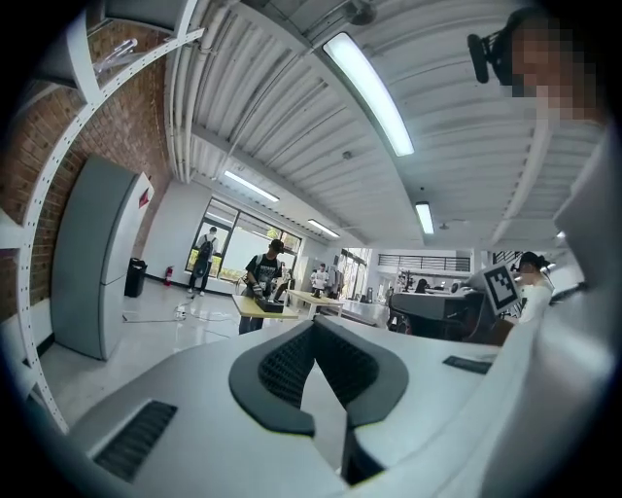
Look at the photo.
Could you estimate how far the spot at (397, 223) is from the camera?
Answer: 3.44 m
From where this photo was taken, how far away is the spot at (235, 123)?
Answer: 1.58 m
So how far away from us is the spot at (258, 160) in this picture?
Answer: 2.37 m
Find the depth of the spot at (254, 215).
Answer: 4.26 m
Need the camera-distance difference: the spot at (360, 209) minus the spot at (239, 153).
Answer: 1.19 m
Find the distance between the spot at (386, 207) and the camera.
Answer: 2.94 m
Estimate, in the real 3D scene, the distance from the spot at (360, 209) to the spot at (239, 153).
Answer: 2.74 m
